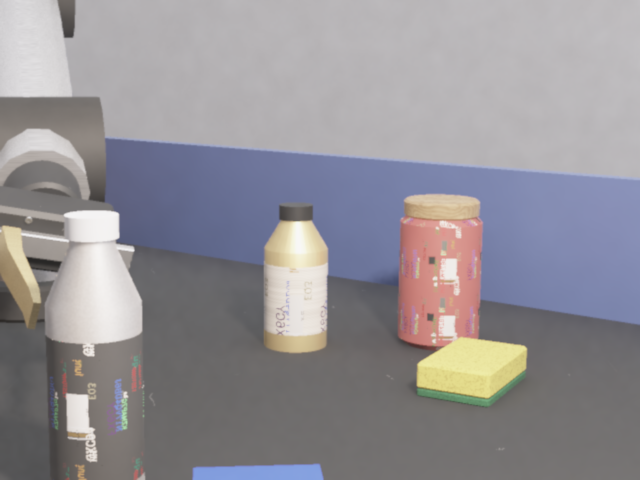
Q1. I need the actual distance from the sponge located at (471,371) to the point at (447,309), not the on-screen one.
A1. 14.4 cm

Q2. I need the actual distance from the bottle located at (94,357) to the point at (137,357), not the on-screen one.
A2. 2.8 cm

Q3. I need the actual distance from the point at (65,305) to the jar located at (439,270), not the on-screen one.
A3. 42.5 cm

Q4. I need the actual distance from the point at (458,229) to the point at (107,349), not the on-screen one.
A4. 42.0 cm

